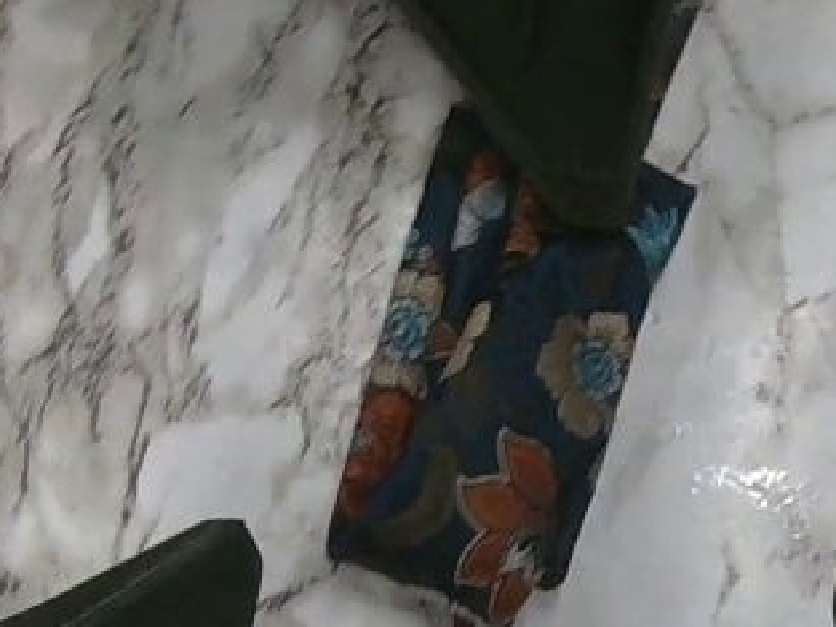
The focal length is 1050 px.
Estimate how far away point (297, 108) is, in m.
0.212
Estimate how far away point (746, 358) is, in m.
0.222
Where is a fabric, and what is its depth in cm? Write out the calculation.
Position in the image: (514, 316)
Opposite edges: (425, 588), (549, 218)
Size in the image = √((549 - 425)² + (588 - 218)²) = 390 px
True size ≈ 7.4 cm
Distance = focal length × true size / size in the image = 1050 × 7.4 / 390 = 19.9 cm
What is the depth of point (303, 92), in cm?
21.3
